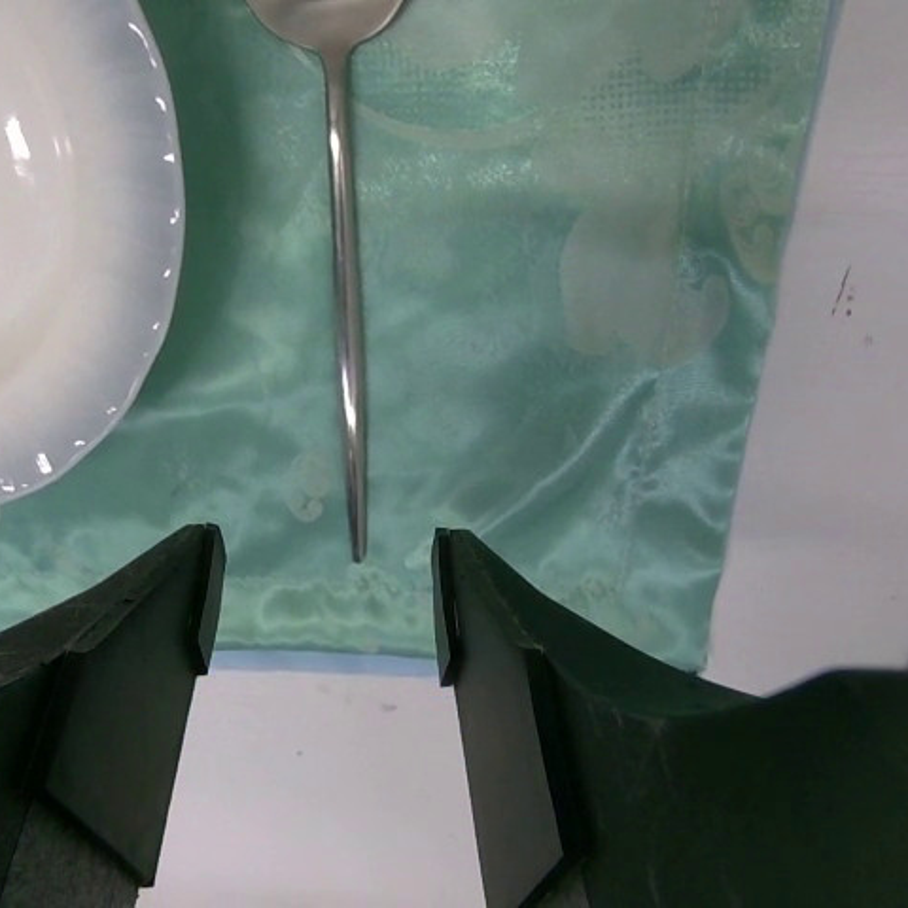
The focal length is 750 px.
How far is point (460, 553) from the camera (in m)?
0.13
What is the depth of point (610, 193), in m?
0.21
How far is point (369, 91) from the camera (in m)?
0.20
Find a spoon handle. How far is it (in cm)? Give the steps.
Position in the image: (350, 358)
Endpoints: (336, 53), (360, 560)
Apparent span = √((360 - 336)² + (560 - 53)²) = 508 px
Actual span ≈ 16.0 cm
Distance = focal length · actual span / apparent span = 750 · 16.0 / 508 = 23.6 cm
